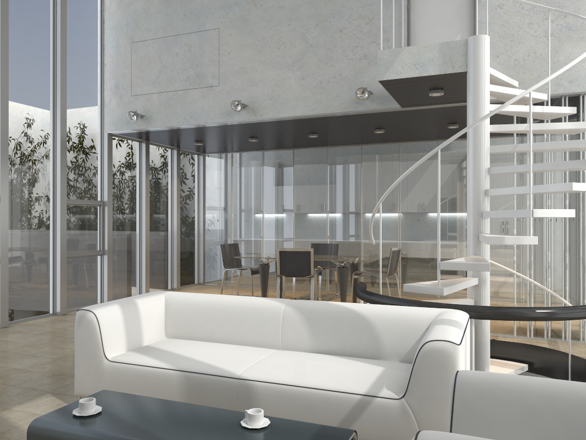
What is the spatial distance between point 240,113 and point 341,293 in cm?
300

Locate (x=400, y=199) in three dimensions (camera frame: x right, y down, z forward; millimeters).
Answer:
(1893, -358, 8951)

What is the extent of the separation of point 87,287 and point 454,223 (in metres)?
5.98

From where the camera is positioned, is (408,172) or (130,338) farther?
(408,172)

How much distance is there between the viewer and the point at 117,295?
27.1 ft

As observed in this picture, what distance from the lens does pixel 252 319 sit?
12.5 feet

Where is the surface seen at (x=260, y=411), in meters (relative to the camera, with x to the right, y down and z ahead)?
(-0.15, 0.87, 2.32)

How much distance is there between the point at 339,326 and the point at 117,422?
1680mm

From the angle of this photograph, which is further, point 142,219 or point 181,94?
point 142,219

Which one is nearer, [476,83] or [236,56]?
[476,83]

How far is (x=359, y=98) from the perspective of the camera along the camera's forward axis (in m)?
6.20

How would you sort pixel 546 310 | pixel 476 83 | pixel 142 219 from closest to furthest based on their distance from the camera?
pixel 546 310 → pixel 476 83 → pixel 142 219

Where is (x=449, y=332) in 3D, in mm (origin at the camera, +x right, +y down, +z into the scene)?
(856, 612, 2774)

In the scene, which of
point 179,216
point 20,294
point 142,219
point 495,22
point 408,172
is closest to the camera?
point 408,172

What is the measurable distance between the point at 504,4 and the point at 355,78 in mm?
1856

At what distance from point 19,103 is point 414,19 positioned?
513 cm

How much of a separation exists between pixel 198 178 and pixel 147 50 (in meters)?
3.33

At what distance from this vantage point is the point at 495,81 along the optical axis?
5182mm

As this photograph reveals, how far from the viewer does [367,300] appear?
14.2 ft

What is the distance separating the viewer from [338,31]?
21.3 feet

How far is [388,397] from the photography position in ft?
9.00

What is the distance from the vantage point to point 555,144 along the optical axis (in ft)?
14.4

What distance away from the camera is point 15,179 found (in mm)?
6532
